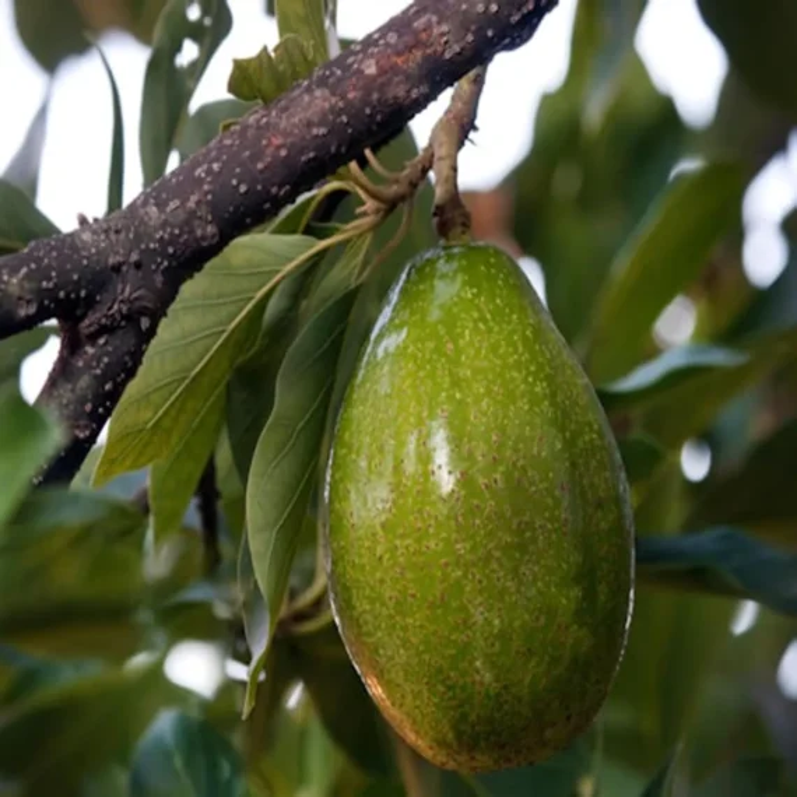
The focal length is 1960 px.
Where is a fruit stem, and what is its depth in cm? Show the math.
Location: (449, 155)
Edge pixels: (445, 241), (469, 73)
Size in the image = sqrt((469 - 445)^2 + (241 - 73)^2) = 170 px
Physical size: about 4.2 cm
Depth = focal length * physical size / size in the image = 1960 * 4.2 / 170 = 48.4 cm
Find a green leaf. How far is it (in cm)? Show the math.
Location: (291, 453)
Edge pixels: (252, 674), (339, 297)
Size in the image = sqrt((339 - 252)^2 + (674 - 297)^2) = 387 px
Physical size: about 9.4 cm
Depth = focal length * physical size / size in the image = 1960 * 9.4 / 387 = 47.6 cm
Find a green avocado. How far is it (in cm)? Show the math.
Location: (476, 518)
Edge pixels: (455, 249), (497, 765)
Size in the image = sqrt((497 - 455)^2 + (765 - 249)^2) = 518 px
Physical size: about 11.9 cm
Depth = focal length * physical size / size in the image = 1960 * 11.9 / 518 = 45.0 cm
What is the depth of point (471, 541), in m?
0.438
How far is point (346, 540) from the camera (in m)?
0.460
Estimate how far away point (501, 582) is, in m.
0.438
